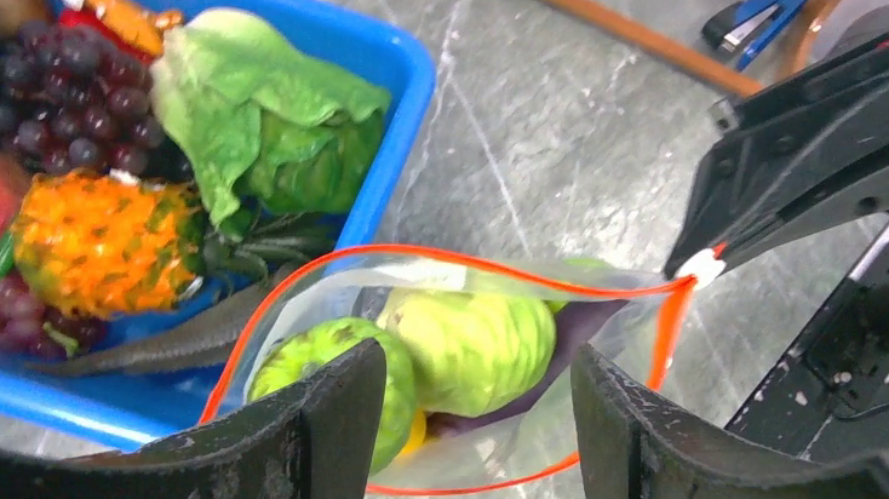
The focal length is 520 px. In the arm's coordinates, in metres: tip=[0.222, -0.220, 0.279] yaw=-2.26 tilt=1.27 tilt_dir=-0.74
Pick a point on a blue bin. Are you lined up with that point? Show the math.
Blue bin: pixel (119, 409)
Where the gripper would land, going straight down: (442, 410)
Offset right in the image ≈ -0.162 m
Offset up in the image ≈ -0.004 m
Image right, in the arm's axes = (cos(yaw), sin(yaw)) = (cos(-2.26), sin(-2.26)) = (-0.636, -0.772)
Image up, in the arm's axes = (-sin(yaw), cos(yaw)) = (0.772, -0.636)
Move = offset right * image right + offset up * image up = -0.162 * (-0.636, -0.772) + (-0.004) * (0.772, -0.636) = (0.100, 0.128) m
Goal = tip + move = (0.222, -0.220) + (0.100, 0.128) = (0.322, -0.092) m
Distance to move = sqrt(0.100^2 + 0.128^2) = 0.162 m
Lined up (within 0.02 m)? 0.162 >= 0.02, so no
